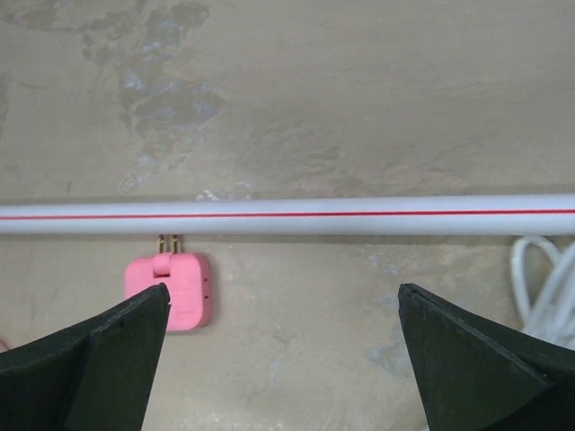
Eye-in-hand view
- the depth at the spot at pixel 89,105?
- about 0.349 m
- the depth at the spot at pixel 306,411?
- about 0.266 m
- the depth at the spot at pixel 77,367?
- about 0.082 m
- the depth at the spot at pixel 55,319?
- about 0.328 m
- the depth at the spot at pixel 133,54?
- about 0.344 m
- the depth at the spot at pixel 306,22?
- about 0.305 m
